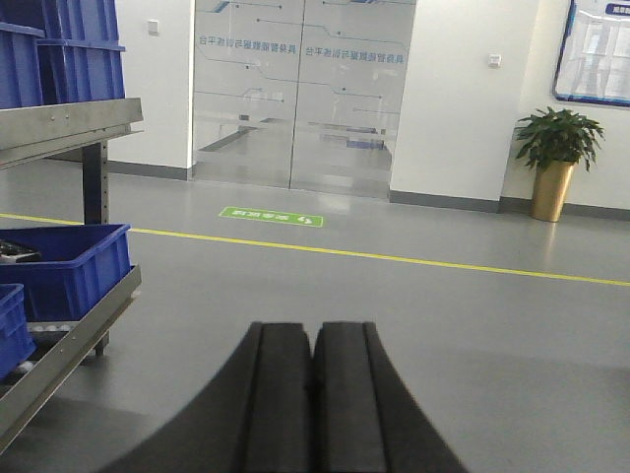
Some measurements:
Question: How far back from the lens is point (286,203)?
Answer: Around 3.87 metres.

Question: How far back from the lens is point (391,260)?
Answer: Around 2.83 metres.

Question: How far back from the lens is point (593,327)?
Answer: Around 2.24 metres.

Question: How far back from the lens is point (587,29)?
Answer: Around 4.02 metres.

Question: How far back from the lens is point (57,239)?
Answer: Around 1.49 metres.

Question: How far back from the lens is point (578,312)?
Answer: Around 2.38 metres.

